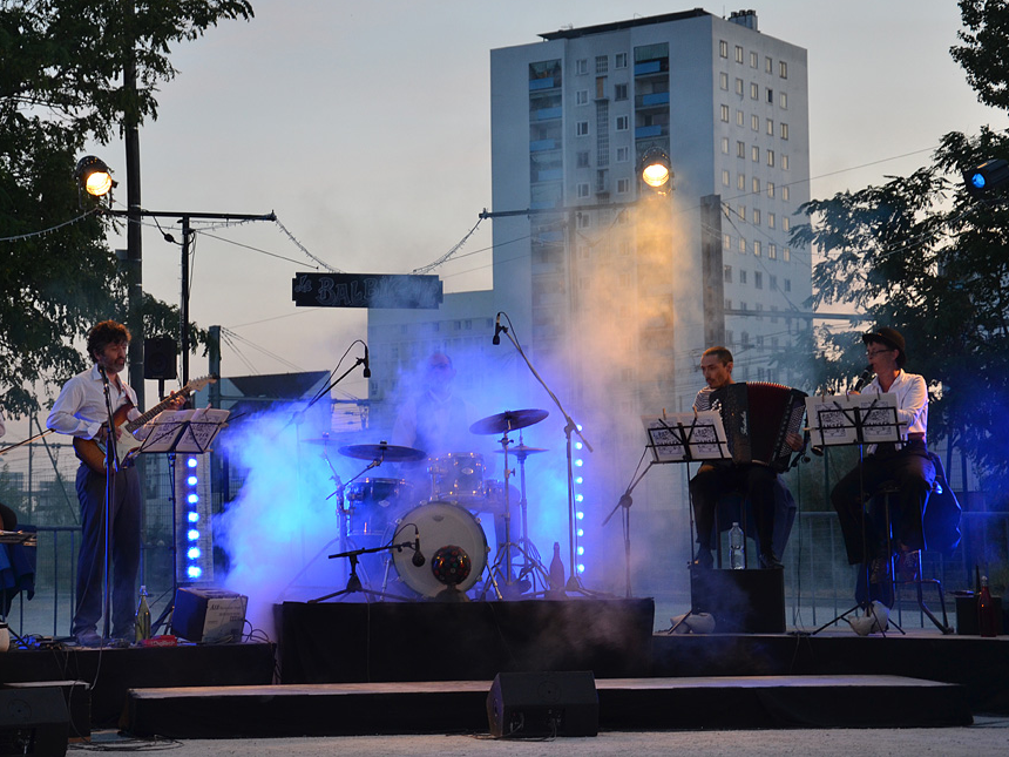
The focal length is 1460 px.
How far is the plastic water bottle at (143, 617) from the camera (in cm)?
780.1
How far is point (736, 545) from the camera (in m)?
9.273
